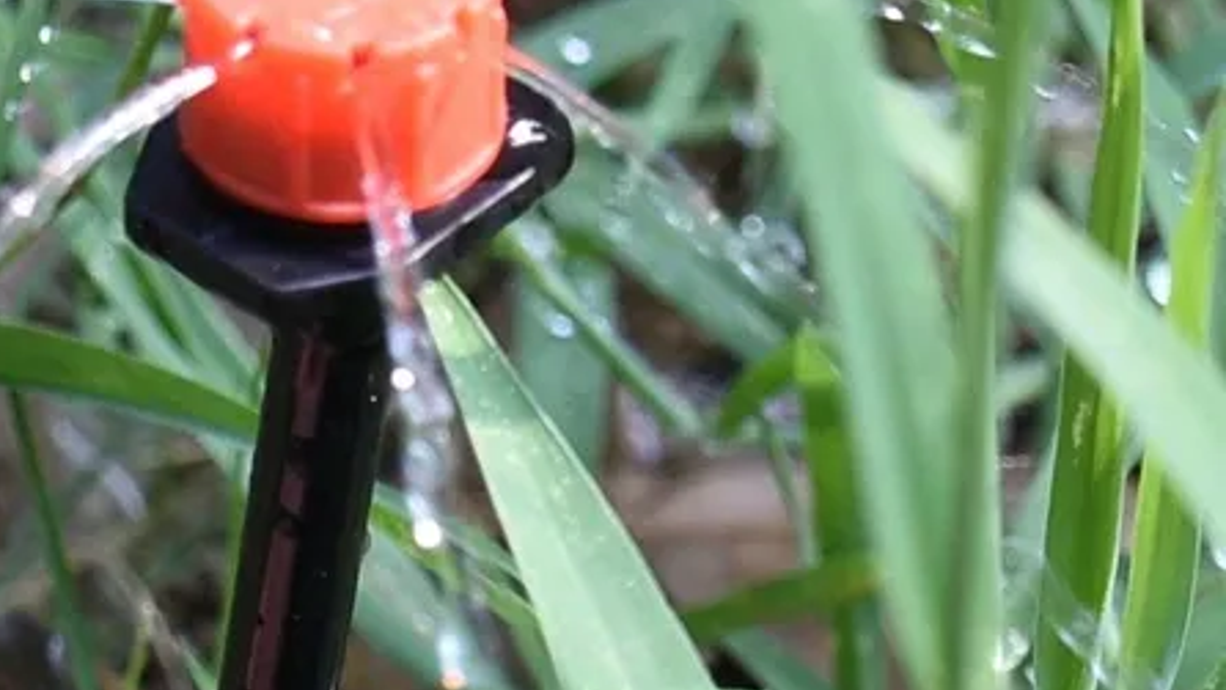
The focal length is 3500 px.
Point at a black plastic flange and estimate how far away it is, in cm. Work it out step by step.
Position in the image: (331, 251)
Edge pixels: (138, 246), (567, 169)
Span in pixels = sqrt((567 - 138)^2 + (246 - 169)^2) = 436 px
Actual span: about 2.3 cm
Distance = focal length * actual span / span in pixels = 3500 * 2.3 / 436 = 18.5 cm
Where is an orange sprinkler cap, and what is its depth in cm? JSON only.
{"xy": [344, 42], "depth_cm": 17.8}
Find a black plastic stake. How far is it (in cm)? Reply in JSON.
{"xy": [309, 452], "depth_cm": 19.9}
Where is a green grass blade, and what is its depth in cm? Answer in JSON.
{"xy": [1092, 416], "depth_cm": 21.7}
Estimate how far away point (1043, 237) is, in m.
0.170
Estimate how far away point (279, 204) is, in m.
0.184
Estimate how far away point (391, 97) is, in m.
0.179
